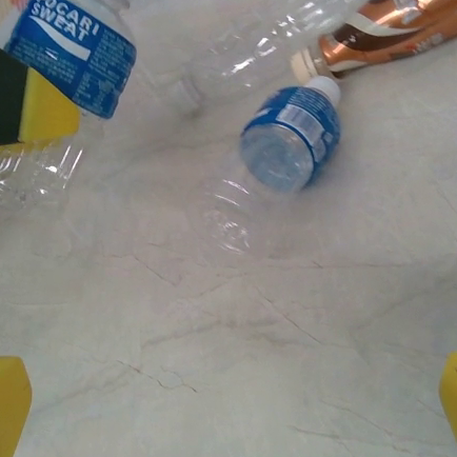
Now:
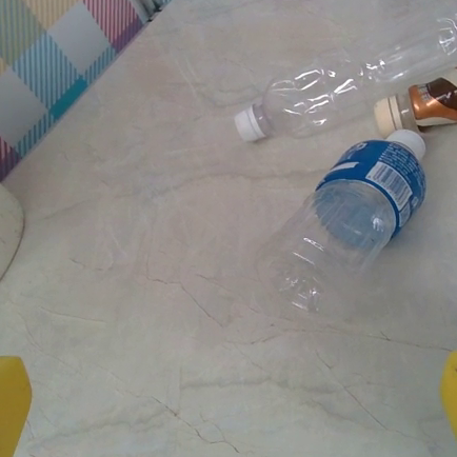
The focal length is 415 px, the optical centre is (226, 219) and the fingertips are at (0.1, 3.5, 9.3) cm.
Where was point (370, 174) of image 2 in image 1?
[279, 115]
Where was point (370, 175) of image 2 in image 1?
[279, 116]
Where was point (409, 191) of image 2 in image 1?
[320, 127]
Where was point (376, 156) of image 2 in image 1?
[286, 100]
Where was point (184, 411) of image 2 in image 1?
[146, 366]
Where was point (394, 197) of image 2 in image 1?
[305, 134]
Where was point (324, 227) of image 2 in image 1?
[249, 173]
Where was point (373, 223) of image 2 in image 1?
[289, 161]
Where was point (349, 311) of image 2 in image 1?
[283, 249]
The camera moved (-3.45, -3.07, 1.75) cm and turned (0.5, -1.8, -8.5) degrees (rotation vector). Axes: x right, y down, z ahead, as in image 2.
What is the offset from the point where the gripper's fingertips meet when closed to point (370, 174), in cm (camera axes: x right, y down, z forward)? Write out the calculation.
In image 1: (279, 115)
Lens distortion: small
Corrected for the turn = (279, 115) rotated by (-0.5, 1.8, 8.5) degrees = (307, 128)
Parallax in x = 307 - 370 = -63 px
Pixels from centre = 307 - 226 = 81 px
Depth = (focal length * move right - pixels from centre * move ahead) / parallax = (415 * (-3.45) - 81 * 1.75) / (-63) = (-1431.75 - 141.75) / (-63) = -1573.5 / (-63) = 25.0 cm
Right of the camera = (x - centre x) * depth / focal length = (370 - 226) * 25.0 / 415 = 8.7 cm
Down from the camera = (y - centre y) * depth / focal length = (174 - 219) * 25.0 / 415 = -2.7 cm
Offset = (right, down, depth) - fingertips = (8.7, -2.7, 25.0) - (0.1, 3.5, 9.3) = (8.6, -6.2, 15.7) cm
Is that point where the fingertips would close? no
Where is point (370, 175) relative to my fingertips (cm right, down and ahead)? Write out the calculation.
In image 1: (279, 116)
Lens distortion: small
Corrected for the turn = (279, 116) rotated by (-0.5, 1.8, 8.5) degrees = (307, 129)
Parallax in x = 307 - 370 = -63 px
Pixels from centre = 307 - 226 = 81 px
Depth = (focal length * move right - pixels from centre * move ahead) / parallax = (415 * (-3.45) - 81 * 1.75) / (-63) = (-1431.75 - 141.75) / (-63) = -1573.5 / (-63) = 25.0 cm
Right of the camera = (x - centre x) * depth / focal length = (370 - 226) * 25.0 / 415 = 8.7 cm
Down from the camera = (y - centre y) * depth / focal length = (175 - 219) * 25.0 / 415 = -2.7 cm
Offset = (right, down, depth) - fingertips = (8.7, -2.7, 25.0) - (0.1, 3.5, 9.3) = (8.6, -6.2, 15.7) cm
Is that point where the fingertips would close? no
